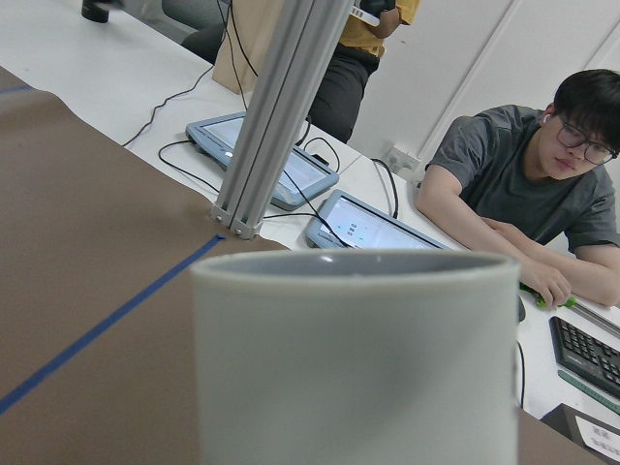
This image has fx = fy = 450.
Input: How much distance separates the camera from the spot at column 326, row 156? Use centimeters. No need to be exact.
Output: Close to 116 centimeters.
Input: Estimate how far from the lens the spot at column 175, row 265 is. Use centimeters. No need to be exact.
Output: It's roughly 53 centimeters from the lens.
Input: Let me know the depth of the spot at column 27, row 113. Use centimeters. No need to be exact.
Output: I'd estimate 64 centimeters.
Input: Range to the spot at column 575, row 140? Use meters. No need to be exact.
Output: I'd say 1.02 meters.
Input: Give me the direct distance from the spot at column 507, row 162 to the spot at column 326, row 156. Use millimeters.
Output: 479 millimeters
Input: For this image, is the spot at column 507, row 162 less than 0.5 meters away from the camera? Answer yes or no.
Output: no
